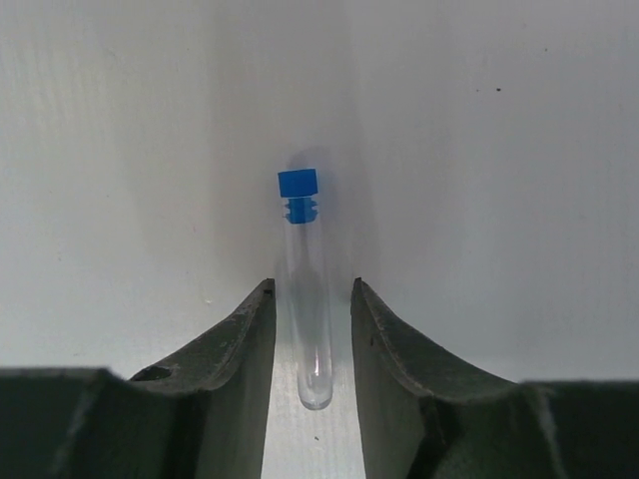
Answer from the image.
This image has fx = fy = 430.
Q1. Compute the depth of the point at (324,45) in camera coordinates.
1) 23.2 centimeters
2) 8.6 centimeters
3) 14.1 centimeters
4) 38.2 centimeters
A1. 3

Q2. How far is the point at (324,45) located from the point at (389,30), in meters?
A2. 0.021 meters

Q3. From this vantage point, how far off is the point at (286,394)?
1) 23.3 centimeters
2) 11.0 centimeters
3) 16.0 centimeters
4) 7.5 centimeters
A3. 3

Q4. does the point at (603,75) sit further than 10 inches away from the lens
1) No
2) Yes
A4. 1

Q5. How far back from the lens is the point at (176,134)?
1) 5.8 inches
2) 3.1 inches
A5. 1

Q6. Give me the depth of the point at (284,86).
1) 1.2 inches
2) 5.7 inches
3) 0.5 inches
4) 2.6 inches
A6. 2

